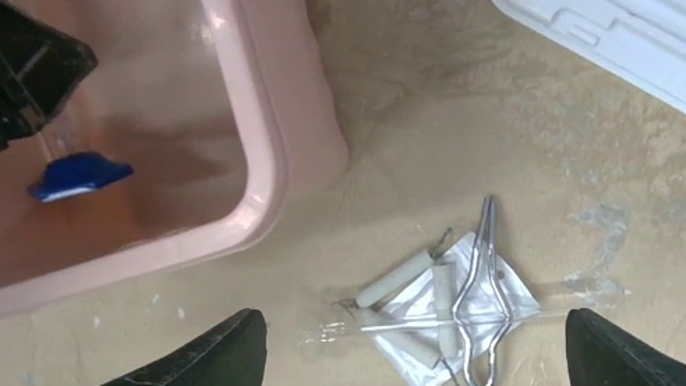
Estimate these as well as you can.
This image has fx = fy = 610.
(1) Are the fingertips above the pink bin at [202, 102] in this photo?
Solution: no
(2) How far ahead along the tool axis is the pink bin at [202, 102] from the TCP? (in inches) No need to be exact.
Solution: 9 in
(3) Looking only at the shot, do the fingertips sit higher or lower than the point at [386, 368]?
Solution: higher
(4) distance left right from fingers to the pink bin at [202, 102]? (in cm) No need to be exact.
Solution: left by 13 cm
